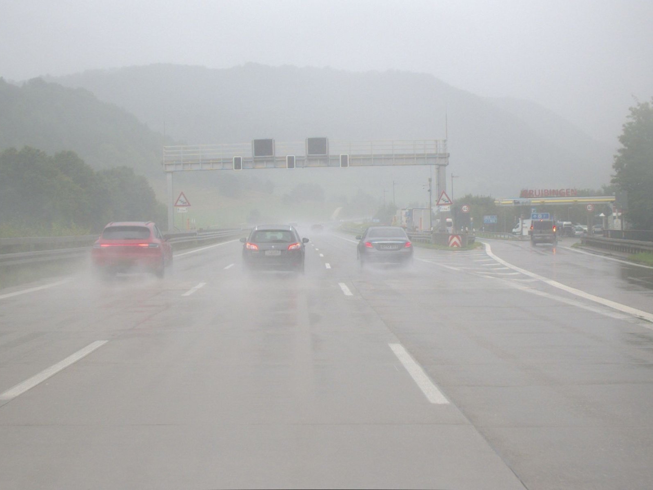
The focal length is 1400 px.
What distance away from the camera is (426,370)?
1510 centimetres

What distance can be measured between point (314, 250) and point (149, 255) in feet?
15.6

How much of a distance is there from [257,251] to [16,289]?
7.15 meters

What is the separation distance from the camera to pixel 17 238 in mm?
38736

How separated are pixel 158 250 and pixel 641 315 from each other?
15.7 meters

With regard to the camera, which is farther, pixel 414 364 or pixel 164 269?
pixel 164 269

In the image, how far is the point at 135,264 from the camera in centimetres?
3610

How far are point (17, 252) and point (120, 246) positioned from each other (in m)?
4.28

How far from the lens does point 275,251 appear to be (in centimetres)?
3816

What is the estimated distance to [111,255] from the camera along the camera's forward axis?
36045 millimetres

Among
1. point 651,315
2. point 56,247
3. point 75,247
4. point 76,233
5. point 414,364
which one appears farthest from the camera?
point 76,233

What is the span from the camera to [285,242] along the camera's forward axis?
3818 cm

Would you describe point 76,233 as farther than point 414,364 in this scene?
Yes

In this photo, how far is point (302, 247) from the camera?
38.1 metres

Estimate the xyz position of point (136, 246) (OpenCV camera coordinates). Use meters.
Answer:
(-4.93, 0.03, 36.15)

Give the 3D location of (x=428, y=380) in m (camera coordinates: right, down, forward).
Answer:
(1.04, 1.38, 14.34)

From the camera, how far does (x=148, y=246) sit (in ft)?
119

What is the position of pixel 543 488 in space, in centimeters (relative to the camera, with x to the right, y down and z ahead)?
(128, 144, 831)

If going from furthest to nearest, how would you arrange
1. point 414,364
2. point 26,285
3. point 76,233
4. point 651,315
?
point 76,233, point 26,285, point 651,315, point 414,364

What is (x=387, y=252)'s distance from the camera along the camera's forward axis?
47409 millimetres

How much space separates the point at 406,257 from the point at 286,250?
10334 mm

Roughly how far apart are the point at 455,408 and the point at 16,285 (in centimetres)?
2380
